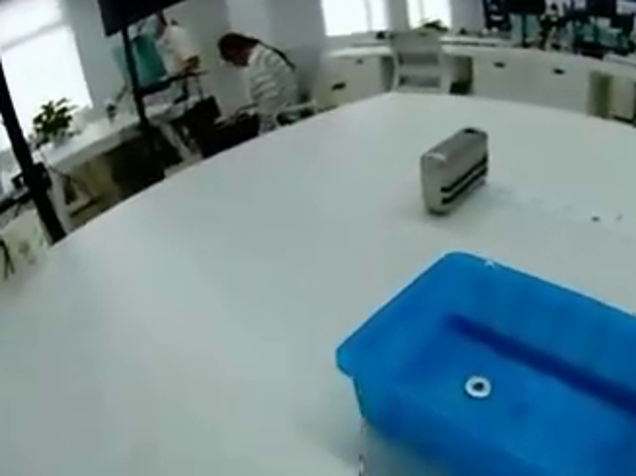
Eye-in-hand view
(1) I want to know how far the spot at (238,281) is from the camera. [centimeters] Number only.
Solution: 38
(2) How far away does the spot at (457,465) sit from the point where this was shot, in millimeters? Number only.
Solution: 167
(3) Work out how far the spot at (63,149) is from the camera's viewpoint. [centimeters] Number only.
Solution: 206
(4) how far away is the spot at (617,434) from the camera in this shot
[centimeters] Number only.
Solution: 17
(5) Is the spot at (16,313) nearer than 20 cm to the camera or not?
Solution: Nope
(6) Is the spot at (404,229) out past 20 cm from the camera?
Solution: Yep
